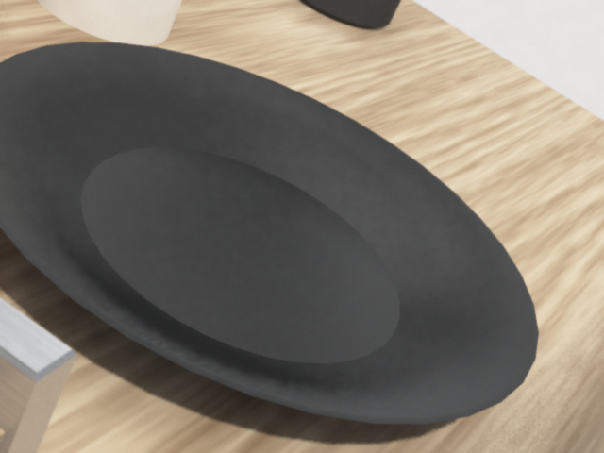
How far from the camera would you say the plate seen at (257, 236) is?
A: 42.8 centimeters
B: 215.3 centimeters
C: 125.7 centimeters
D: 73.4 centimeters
A
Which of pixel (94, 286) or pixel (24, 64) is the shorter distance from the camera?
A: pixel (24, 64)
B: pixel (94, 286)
B
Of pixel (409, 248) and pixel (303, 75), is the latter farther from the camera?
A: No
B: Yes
B
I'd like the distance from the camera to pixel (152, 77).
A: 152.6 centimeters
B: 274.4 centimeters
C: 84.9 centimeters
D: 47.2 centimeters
D
